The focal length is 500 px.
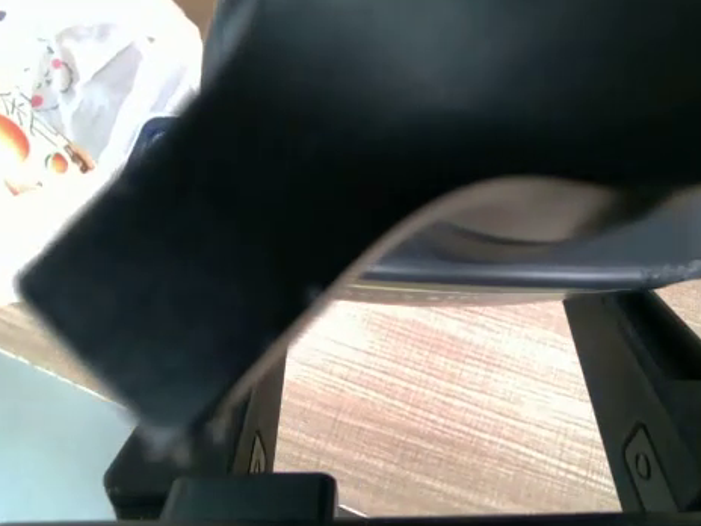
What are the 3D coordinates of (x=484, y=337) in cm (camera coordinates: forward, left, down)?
(30.5, -8.4, 4.6)

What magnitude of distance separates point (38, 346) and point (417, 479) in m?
0.29

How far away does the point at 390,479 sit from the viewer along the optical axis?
275 mm

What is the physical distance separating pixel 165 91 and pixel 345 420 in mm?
306

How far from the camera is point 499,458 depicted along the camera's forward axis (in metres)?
0.27

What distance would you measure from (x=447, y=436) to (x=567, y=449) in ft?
0.21

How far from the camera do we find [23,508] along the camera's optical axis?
102.5cm

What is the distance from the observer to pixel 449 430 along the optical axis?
28.2 cm

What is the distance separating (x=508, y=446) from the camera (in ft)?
0.89

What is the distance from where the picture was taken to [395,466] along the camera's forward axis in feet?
0.91

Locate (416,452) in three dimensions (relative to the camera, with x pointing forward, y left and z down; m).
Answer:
(0.280, -0.038, 0.108)

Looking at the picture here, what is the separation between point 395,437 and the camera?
28.6cm

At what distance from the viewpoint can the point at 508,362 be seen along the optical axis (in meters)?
0.29

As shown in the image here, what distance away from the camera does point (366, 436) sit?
0.952 feet

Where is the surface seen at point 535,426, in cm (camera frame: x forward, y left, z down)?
(27.3, -10.5, 9.2)
